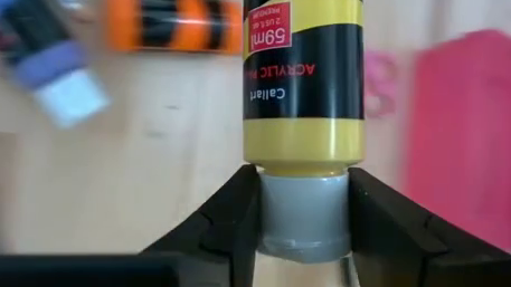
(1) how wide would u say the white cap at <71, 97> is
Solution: 2.7cm
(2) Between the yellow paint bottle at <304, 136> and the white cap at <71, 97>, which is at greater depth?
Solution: The white cap is the farther one.
